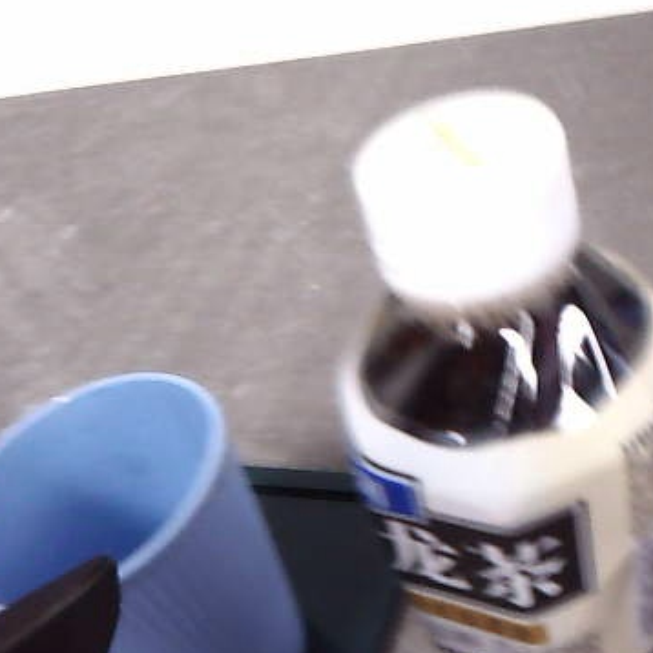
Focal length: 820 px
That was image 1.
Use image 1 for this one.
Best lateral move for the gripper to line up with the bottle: right.
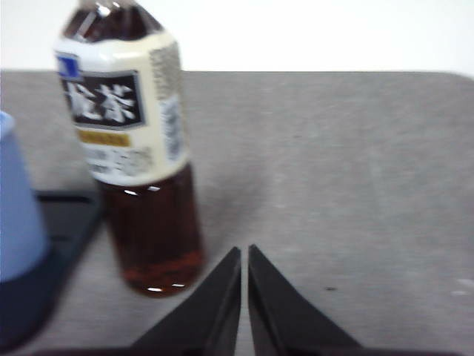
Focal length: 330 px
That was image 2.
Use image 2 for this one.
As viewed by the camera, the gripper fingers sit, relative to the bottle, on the right.
